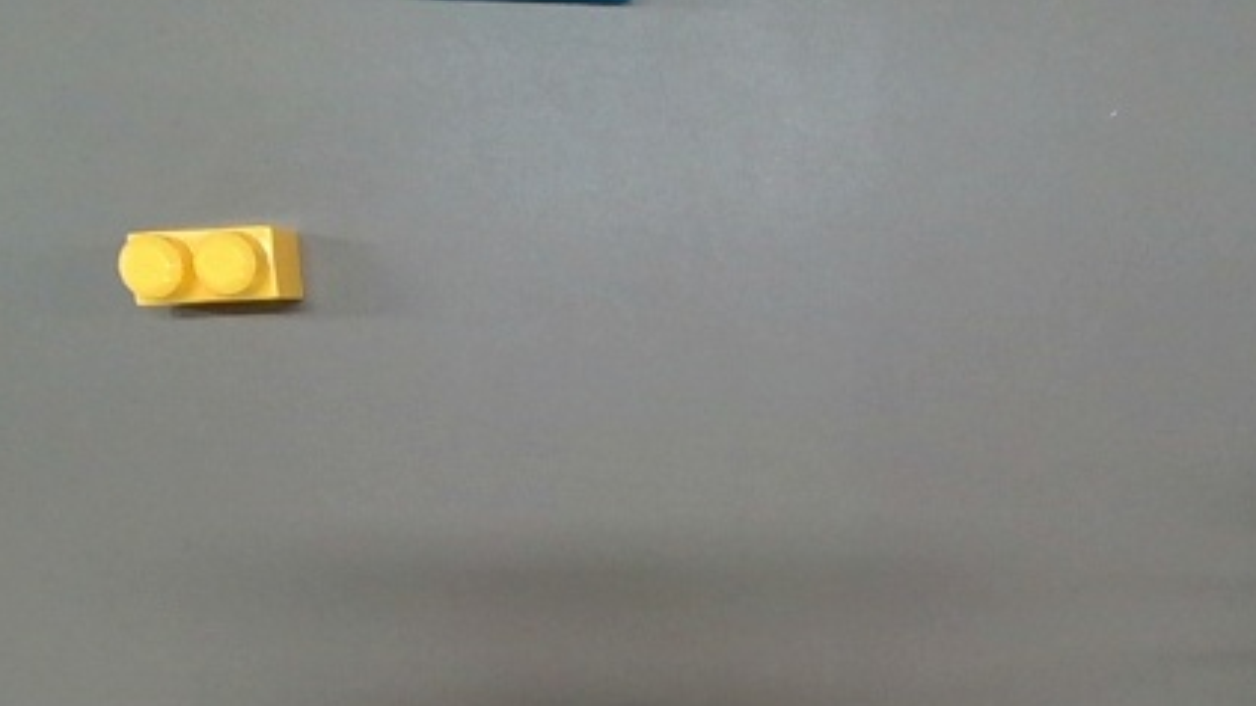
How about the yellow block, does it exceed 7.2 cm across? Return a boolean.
false
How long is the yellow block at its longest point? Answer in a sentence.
I'd guess 7.2 cm.
